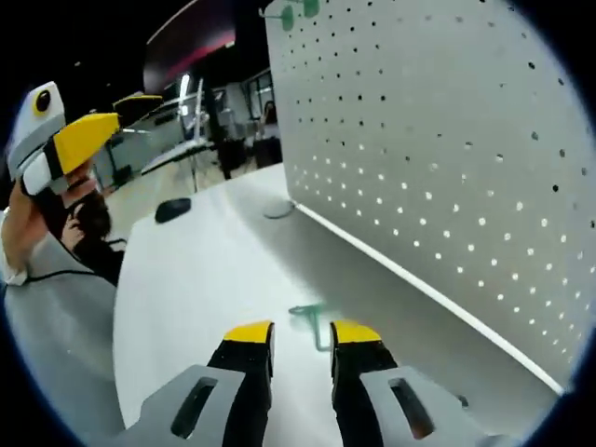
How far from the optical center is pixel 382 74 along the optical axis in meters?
0.117

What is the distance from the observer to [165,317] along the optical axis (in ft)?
0.573

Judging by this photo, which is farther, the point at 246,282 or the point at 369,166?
the point at 246,282

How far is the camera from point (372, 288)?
0.632 feet

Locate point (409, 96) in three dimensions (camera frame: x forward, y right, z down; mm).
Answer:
(110, 84, -105)

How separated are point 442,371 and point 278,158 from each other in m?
2.633

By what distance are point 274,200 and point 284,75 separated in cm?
23.3

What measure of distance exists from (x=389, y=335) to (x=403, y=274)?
0.077 meters

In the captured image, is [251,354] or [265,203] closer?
[251,354]

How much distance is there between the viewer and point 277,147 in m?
2.404

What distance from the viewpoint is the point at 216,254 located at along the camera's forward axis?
10.36 inches

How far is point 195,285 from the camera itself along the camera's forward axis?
0.217 meters

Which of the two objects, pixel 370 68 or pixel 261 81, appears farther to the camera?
pixel 261 81

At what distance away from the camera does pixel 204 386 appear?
0.050m

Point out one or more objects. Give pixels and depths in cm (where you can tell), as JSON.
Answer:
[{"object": "red-edged dark panel", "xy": [191, 47]}, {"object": "white worktop", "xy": [186, 289], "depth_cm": 21.2}, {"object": "green hook", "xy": [311, 321], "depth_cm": 17.0}]

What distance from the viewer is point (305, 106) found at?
0.214m

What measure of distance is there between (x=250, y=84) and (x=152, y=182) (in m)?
3.481

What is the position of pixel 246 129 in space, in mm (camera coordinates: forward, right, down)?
(4351, -1384, -2530)
